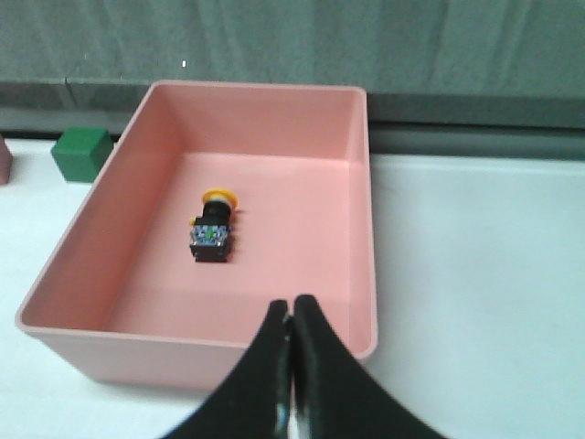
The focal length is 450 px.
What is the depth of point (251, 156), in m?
0.57
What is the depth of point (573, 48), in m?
0.58
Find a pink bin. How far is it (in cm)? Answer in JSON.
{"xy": [121, 301], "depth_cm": 41.7}
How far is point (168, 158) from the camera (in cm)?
53.7
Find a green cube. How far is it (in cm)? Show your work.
Position in the image: (79, 153)
Opposite edges: (65, 178), (94, 128)
Span in pixels = sqrt((94 - 65)^2 + (178 - 128)^2) = 58 px
True span ≈ 6.8 cm
Depth = focal length * true span / span in pixels = 450 * 6.8 / 58 = 52.8 cm
